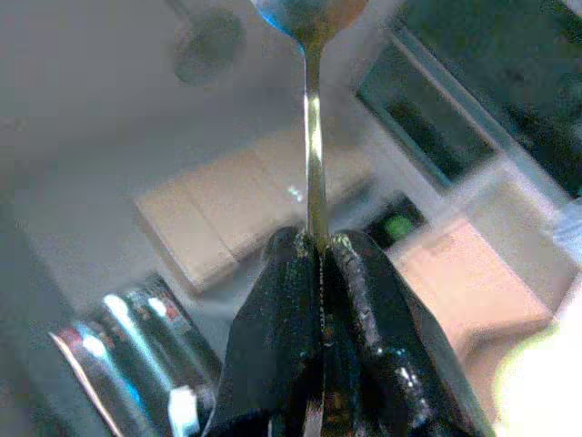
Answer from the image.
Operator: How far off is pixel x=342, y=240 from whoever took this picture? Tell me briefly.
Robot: From the viewpoint of this photo, pixel x=342, y=240 is 8.5 centimetres away.
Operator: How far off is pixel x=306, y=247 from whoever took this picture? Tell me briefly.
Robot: From the viewpoint of this photo, pixel x=306, y=247 is 8.2 centimetres away.
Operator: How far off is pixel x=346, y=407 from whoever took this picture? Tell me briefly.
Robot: From the viewpoint of this photo, pixel x=346, y=407 is 6.5 centimetres away.
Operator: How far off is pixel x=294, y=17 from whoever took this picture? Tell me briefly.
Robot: From the viewpoint of this photo, pixel x=294, y=17 is 11.9 centimetres away.
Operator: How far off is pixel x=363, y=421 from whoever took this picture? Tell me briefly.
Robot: From the viewpoint of this photo, pixel x=363, y=421 is 6.2 centimetres away.
